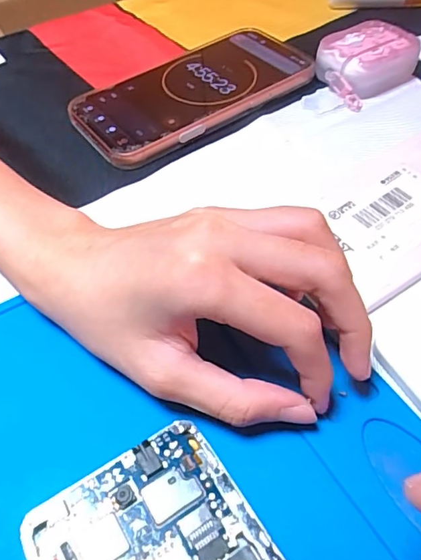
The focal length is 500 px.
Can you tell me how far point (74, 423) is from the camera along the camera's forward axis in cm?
20.5

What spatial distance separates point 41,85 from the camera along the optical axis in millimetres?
376

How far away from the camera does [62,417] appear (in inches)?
8.18

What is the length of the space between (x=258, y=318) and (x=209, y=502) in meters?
0.067

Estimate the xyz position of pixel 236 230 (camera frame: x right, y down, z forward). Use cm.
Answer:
(0.9, -1.8, 17.9)

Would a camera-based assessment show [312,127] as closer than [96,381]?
No

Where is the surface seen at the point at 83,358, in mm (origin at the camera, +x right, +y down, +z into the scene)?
(-56, 34, 220)

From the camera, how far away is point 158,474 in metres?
0.182

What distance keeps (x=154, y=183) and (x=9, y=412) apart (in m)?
0.155

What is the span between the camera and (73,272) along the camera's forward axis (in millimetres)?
201

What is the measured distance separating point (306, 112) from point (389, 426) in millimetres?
216

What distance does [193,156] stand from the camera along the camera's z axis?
30.9 centimetres

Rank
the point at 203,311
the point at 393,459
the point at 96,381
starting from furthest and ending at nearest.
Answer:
the point at 96,381
the point at 393,459
the point at 203,311

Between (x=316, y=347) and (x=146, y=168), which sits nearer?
(x=316, y=347)

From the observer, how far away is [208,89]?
0.335 meters

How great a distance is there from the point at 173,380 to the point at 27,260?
0.085m

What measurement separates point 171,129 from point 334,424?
0.655ft

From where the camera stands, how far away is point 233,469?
0.634ft

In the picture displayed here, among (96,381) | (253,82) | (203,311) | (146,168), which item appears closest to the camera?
(203,311)

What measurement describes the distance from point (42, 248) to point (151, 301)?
0.067 m

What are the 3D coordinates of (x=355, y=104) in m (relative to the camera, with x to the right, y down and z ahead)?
(0.098, -0.119, 0.335)

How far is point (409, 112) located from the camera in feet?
1.055

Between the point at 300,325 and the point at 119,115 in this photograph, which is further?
the point at 119,115
